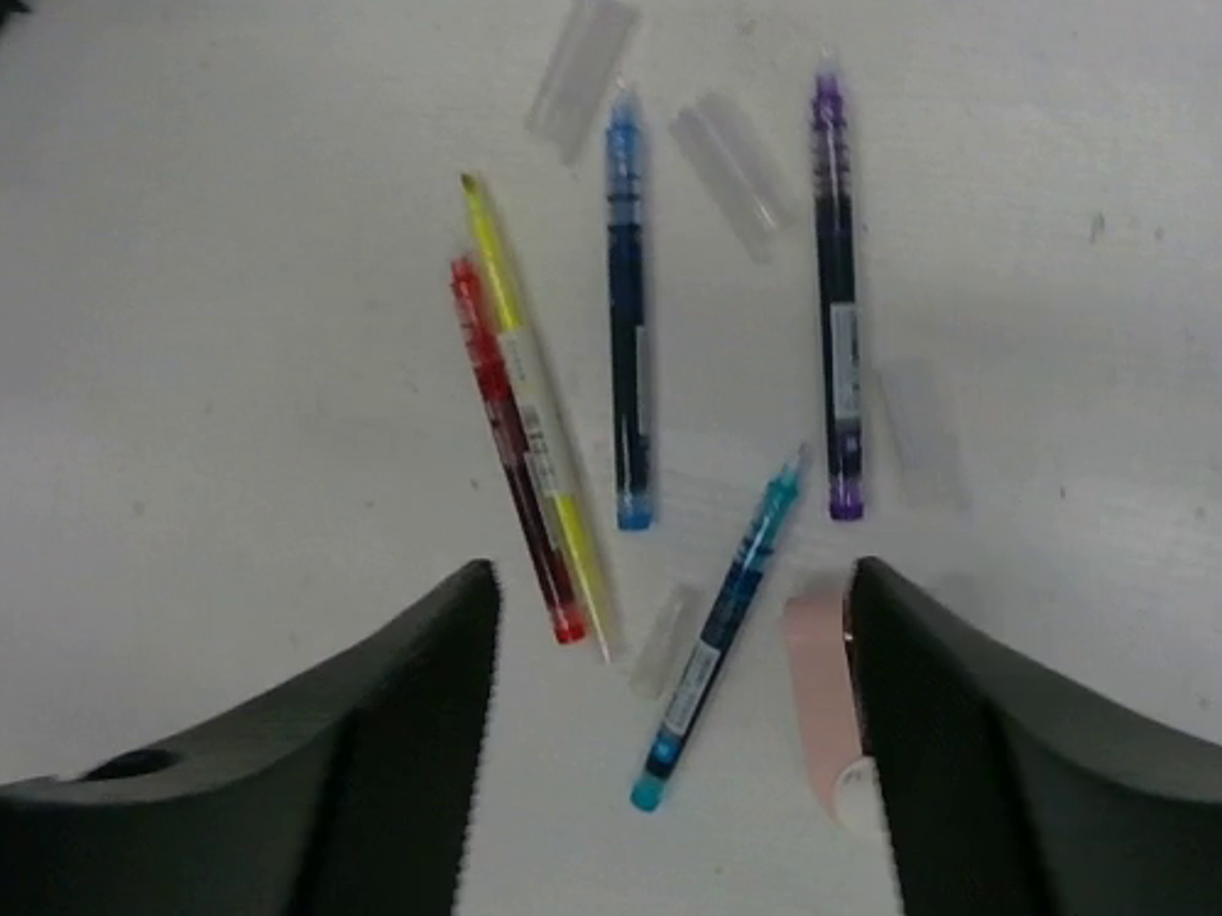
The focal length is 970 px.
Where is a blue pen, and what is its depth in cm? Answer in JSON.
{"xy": [740, 586], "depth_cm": 27.0}
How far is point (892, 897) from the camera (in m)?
0.285
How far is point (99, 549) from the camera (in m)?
0.325
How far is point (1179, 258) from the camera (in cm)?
23.6
